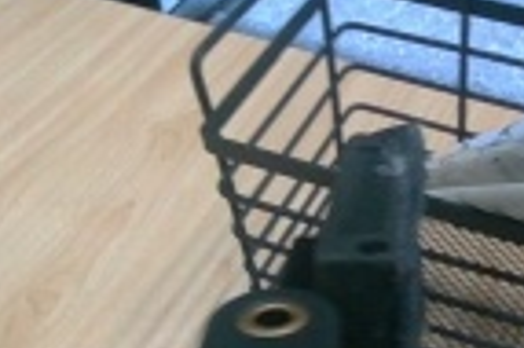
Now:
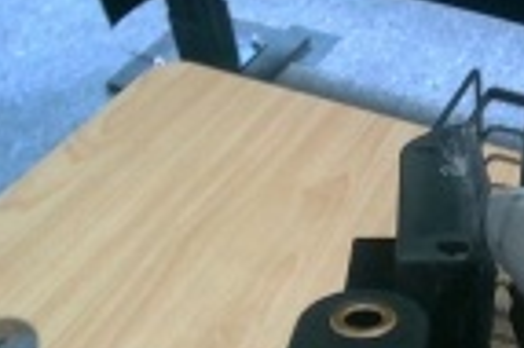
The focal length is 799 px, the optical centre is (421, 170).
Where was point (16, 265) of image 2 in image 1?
out of view
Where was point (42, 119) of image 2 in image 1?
out of view
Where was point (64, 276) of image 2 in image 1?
out of view
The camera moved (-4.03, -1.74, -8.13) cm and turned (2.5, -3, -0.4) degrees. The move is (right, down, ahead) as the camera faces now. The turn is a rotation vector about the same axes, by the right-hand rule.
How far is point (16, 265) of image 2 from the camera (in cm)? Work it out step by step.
In image 1: out of view, so can't triangulate
Depth ≈ 44.2 cm
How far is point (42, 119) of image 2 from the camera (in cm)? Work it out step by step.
In image 1: out of view, so can't triangulate
Depth ≈ 151.6 cm
